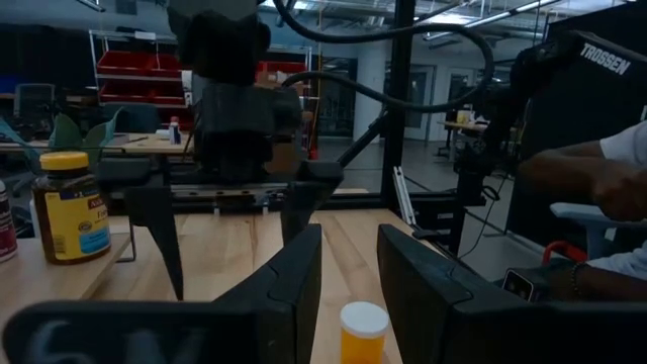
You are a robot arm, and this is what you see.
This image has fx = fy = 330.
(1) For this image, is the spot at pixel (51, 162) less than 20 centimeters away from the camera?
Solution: Nope.
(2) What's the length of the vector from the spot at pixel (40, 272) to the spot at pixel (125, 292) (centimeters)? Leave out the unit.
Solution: 10
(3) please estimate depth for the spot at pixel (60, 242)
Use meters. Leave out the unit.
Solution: 0.40
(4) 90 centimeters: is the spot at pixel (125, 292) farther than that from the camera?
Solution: Nope.
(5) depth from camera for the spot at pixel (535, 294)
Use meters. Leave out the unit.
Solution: 0.42
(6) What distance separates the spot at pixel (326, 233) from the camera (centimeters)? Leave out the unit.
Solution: 67
